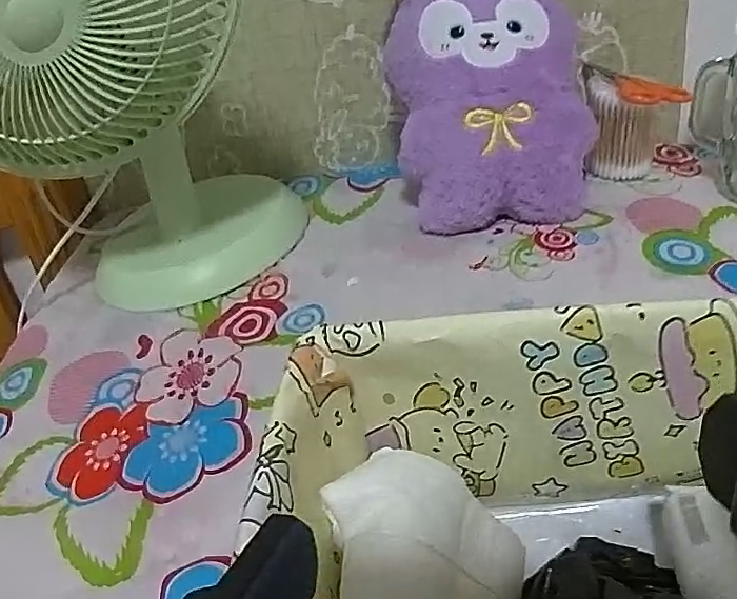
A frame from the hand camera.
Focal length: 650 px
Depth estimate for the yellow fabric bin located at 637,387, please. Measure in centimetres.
Seen from the camera, the yellow fabric bin located at 637,387 lies at a depth of 19.6 centimetres.

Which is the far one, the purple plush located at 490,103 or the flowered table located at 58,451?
In this photo, of the purple plush located at 490,103 and the flowered table located at 58,451, the more distant one is the purple plush.

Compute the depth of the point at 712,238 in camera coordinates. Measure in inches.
Along the camera's viewing axis, the point at 712,238 is 15.2 inches out.

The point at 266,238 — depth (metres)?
Looking through the camera, the point at 266,238 is about 0.455 metres away.

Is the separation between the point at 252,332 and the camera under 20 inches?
Yep

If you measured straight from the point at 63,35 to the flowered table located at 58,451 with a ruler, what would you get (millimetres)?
The point at 63,35 and the flowered table located at 58,451 are 216 millimetres apart.

